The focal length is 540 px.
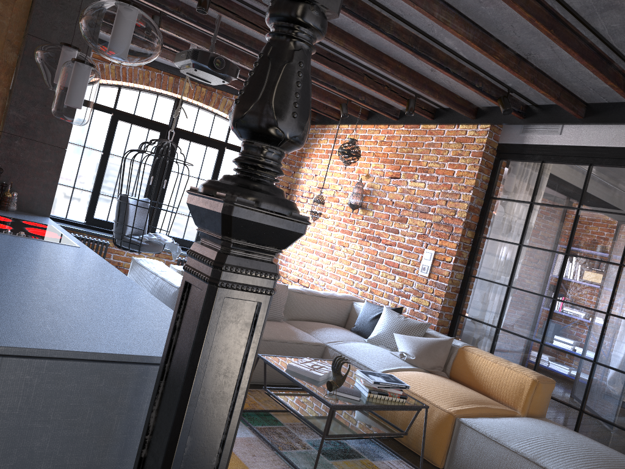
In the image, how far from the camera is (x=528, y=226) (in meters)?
4.67

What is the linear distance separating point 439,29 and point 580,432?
3.08m

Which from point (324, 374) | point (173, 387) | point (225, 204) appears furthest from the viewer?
point (324, 374)

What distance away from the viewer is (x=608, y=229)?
414 centimetres

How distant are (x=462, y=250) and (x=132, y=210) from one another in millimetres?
3229

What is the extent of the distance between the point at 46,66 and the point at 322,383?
249 centimetres

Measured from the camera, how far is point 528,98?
175 inches

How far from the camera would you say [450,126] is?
17.5ft

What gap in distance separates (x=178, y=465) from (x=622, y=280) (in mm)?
3887

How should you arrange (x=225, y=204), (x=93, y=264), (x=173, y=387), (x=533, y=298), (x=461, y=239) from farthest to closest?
(x=461, y=239)
(x=533, y=298)
(x=93, y=264)
(x=173, y=387)
(x=225, y=204)

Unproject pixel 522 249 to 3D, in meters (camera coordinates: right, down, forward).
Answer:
(1.81, 0.10, 4.68)

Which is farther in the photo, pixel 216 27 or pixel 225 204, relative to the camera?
pixel 216 27

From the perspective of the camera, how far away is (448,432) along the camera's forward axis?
3.36 metres

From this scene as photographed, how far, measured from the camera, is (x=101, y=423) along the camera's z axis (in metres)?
1.29

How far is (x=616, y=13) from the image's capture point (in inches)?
111

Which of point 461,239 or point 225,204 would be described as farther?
point 461,239

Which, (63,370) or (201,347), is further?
(63,370)

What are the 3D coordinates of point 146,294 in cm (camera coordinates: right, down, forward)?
(-63, 22, 207)

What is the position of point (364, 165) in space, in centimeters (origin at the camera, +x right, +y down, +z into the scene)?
(59, -83, 623)

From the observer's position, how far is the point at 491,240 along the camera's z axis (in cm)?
494

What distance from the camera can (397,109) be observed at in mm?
5827

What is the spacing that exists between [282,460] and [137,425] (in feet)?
5.63

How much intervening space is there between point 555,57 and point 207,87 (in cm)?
447
